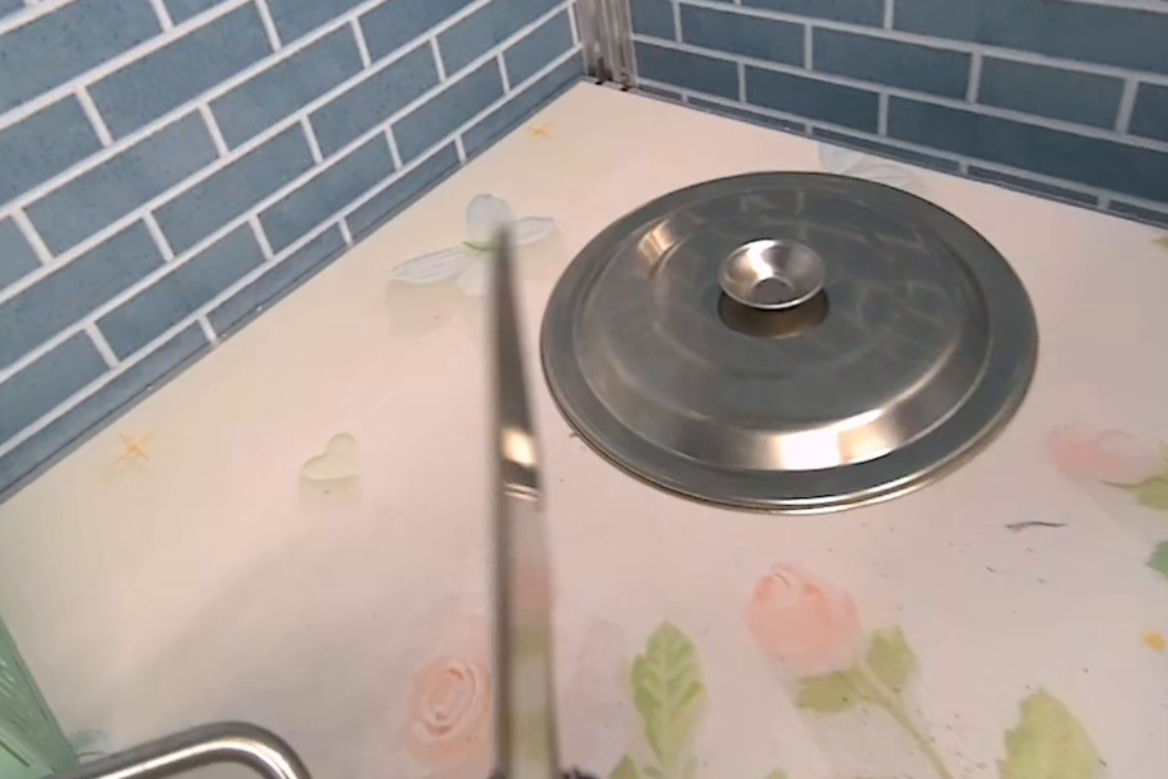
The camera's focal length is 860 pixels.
Q: Compute the depth of the lid @ (792, 328) in camera coordinates.
A: The lid @ (792, 328) appears at a camera distance of 44.8 cm.
Q: will need to grip the lid @ (792, 328), how wide is it
A: Side to side, the width of the lid @ (792, 328) is about 25.5 cm.
